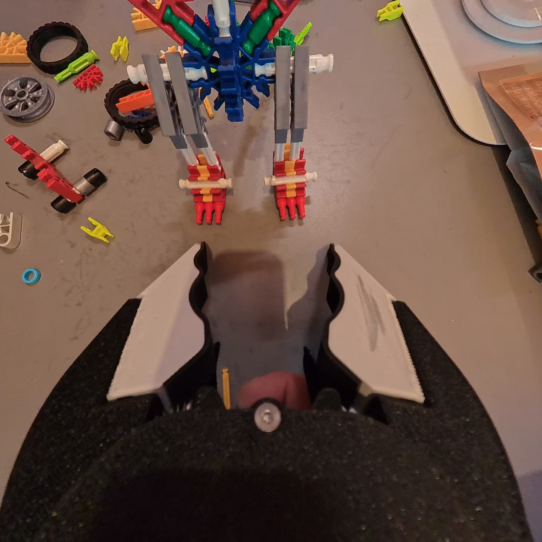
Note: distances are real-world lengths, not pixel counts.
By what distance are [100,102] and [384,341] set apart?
249 millimetres

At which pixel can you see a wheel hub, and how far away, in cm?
(23, 98), 17.1 cm

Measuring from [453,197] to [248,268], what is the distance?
147 mm

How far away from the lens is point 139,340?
73 millimetres

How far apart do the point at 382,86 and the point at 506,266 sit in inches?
6.07

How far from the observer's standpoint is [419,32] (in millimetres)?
181

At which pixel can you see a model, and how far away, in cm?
[232, 83], 8.9 cm

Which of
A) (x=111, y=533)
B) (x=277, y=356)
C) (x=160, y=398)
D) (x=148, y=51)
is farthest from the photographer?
(x=148, y=51)

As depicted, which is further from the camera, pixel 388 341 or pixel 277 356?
pixel 277 356

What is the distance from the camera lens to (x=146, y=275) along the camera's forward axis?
0.496ft

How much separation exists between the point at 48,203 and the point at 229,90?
159 mm

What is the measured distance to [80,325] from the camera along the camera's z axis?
145 mm

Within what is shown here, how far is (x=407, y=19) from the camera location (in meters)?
0.184

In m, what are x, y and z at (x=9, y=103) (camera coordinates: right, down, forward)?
(-0.198, -0.126, 0.172)

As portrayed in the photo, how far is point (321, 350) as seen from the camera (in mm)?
75

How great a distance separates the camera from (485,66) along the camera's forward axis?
17.3 centimetres

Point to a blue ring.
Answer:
(31, 275)

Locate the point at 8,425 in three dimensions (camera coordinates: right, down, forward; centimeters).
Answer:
(-15.3, 9.0, 13.4)

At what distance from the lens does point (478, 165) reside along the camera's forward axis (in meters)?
0.162

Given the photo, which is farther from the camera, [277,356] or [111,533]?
[277,356]
